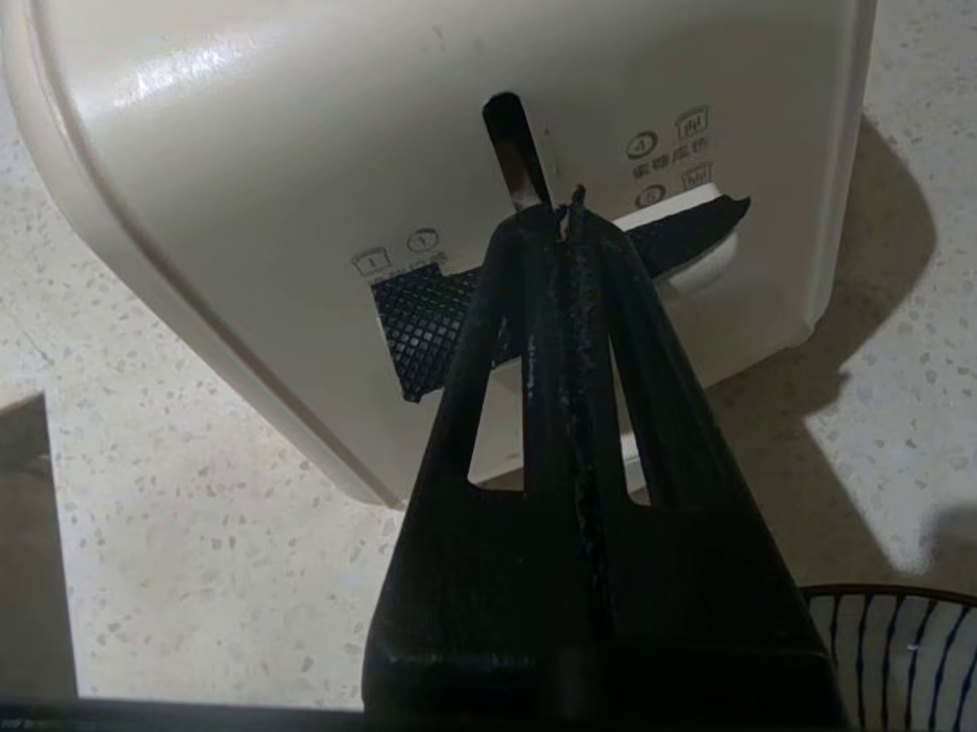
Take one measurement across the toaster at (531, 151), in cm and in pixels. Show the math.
Actual span ≈ 12.7 cm
Edge pixels: (30, 151), (853, 151)
Span in pixels = 853 - 30 = 823 px
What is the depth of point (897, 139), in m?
0.27
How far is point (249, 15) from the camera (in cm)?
11.1
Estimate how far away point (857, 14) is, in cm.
12.5
